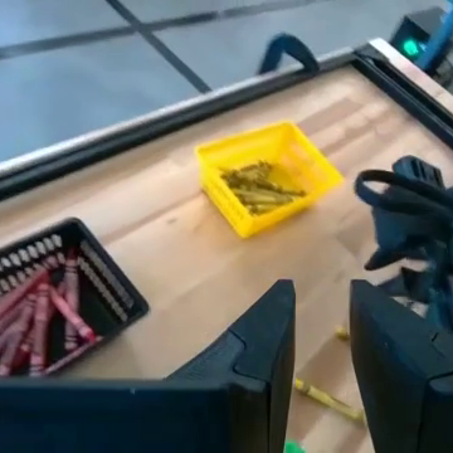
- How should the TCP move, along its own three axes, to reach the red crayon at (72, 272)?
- 202 mm to the left; 103 mm down; 227 mm forward
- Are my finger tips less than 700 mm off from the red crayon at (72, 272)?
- yes
